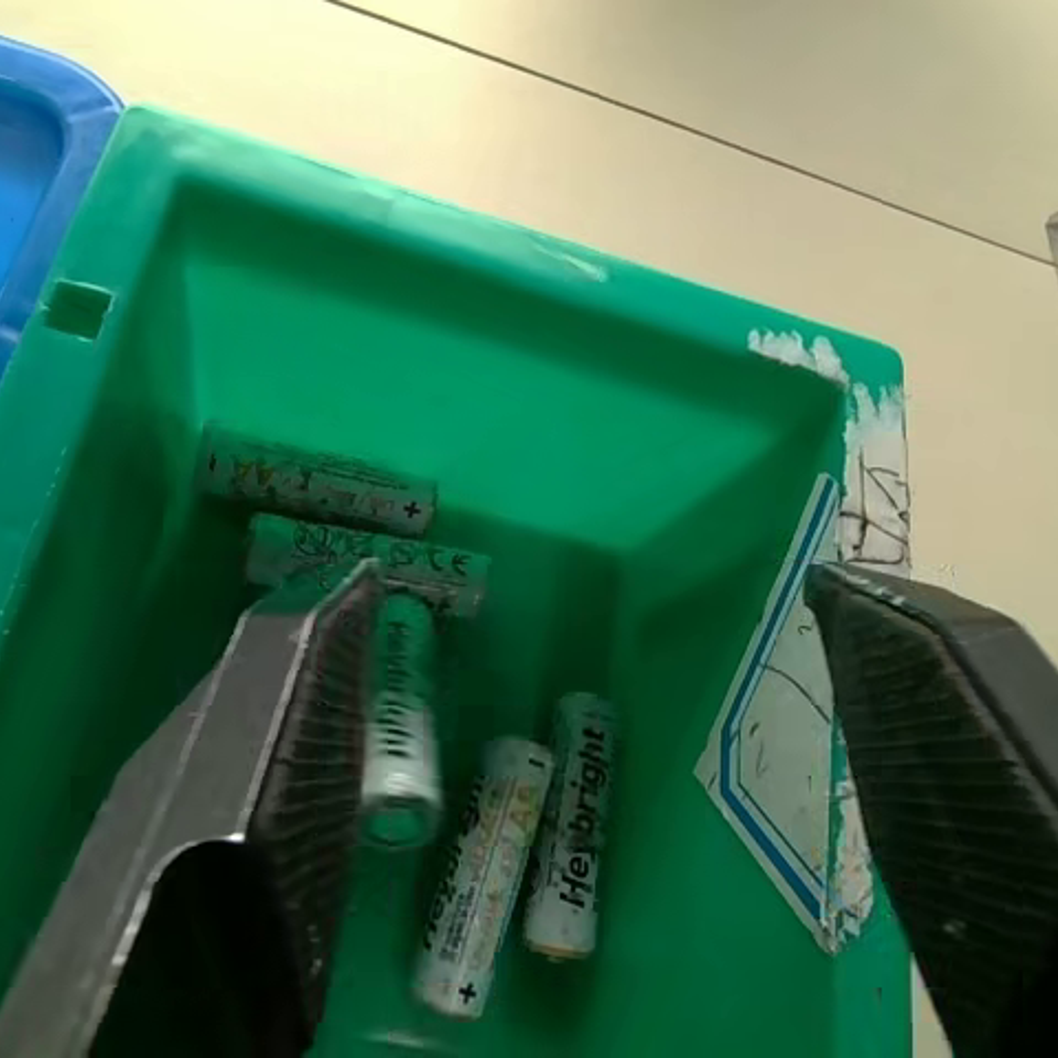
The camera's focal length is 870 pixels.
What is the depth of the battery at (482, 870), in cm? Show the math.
Actual size ≈ 5.0 cm
Edge pixels: (441, 1013), (521, 740)
Size in pixels = sqrt((521 - 441)^2 + (1013 - 740)^2) = 284 px
Distance from the camera = focal length * actual size / size in pixels = 870 * 5.0 / 284 = 15.3 cm
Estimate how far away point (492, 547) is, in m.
0.192
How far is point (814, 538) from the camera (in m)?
0.135
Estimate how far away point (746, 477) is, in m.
0.158
